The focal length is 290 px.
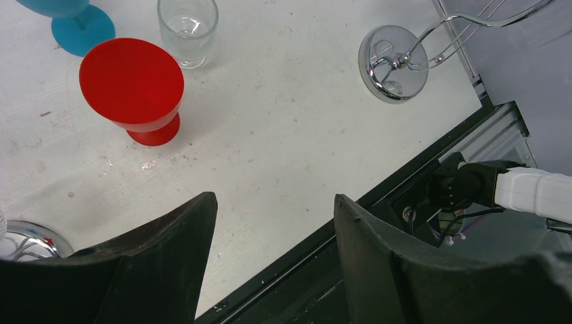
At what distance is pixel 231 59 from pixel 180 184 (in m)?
0.209

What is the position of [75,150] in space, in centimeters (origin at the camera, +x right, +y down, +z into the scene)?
(-27.8, -2.1, 38.4)

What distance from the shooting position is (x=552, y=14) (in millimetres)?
535

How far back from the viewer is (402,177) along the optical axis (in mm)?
552

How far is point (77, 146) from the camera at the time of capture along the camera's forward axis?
38.5 centimetres

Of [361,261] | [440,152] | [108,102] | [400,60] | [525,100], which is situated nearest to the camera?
[361,261]

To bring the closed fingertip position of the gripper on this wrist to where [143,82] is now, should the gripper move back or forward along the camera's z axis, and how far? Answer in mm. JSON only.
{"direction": "forward", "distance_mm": 117}

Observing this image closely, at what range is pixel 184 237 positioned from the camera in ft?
0.338

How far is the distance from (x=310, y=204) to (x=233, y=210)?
0.421 ft

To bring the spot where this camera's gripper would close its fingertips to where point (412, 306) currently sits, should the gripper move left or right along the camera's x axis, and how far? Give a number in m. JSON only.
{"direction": "right", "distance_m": 0.031}

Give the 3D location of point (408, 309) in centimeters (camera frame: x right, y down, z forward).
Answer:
(2.6, 3.0, 6.0)

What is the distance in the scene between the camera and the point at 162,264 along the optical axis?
8.5 cm

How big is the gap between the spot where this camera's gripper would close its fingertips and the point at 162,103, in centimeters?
17.8

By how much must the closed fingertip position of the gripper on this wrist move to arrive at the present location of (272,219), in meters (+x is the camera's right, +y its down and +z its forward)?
(-0.013, 0.068, 0.317)

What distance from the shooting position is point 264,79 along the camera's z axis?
47.5 centimetres

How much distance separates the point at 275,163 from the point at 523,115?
23.30 inches

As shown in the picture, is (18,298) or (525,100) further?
(525,100)

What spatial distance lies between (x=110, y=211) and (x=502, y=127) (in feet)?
2.572

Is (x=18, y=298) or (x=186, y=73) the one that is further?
(x=186, y=73)

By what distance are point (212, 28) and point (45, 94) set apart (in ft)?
0.789

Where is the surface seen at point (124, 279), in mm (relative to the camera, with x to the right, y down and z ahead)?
(-36, 26, 66)

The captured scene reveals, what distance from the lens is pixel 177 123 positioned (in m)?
0.423

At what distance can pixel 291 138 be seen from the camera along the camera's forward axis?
0.485 meters

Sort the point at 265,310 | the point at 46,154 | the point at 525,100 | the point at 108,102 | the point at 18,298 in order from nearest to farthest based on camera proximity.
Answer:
the point at 18,298 → the point at 108,102 → the point at 46,154 → the point at 265,310 → the point at 525,100

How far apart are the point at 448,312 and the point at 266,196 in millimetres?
419

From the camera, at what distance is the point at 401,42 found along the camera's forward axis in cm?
54.5

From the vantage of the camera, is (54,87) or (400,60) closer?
(54,87)
